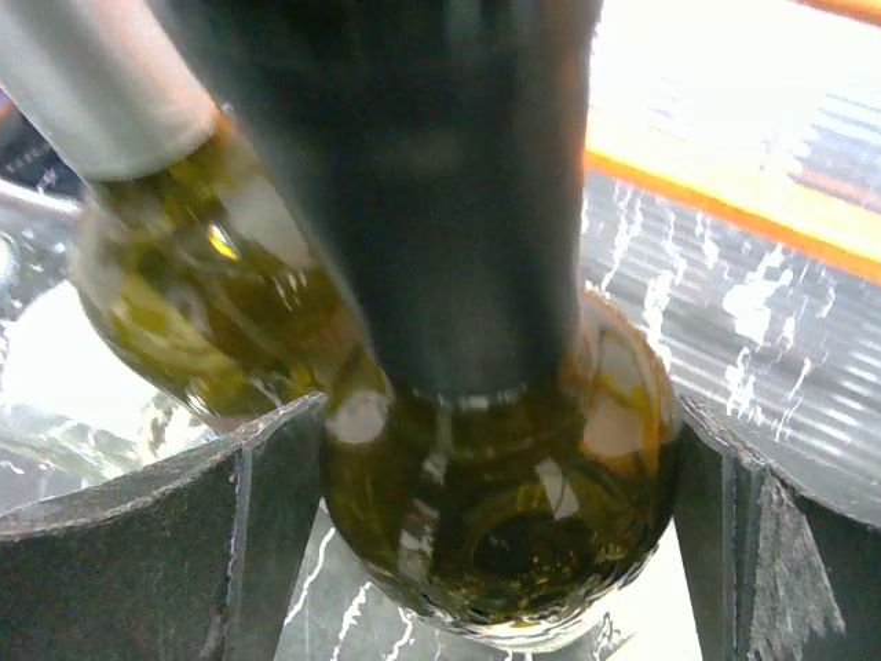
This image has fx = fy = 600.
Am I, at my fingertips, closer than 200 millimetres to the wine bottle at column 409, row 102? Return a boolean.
True

